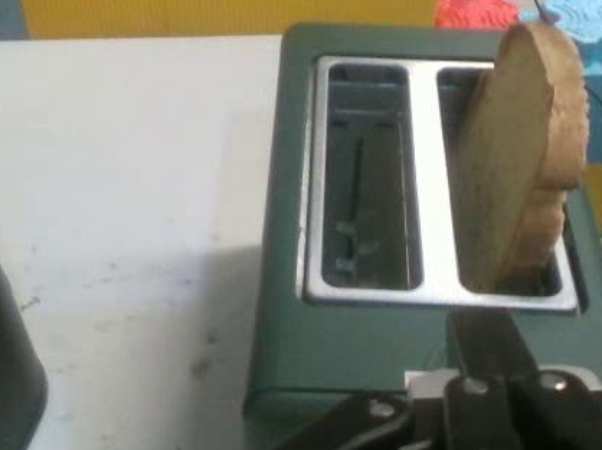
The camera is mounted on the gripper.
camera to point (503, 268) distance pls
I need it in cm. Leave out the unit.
30.9
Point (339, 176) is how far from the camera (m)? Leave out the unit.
0.418
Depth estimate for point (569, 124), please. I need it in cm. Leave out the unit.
28.8
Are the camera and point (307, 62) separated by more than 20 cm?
Yes.
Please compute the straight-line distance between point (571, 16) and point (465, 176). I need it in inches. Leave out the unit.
32.0
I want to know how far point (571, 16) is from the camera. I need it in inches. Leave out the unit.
43.2
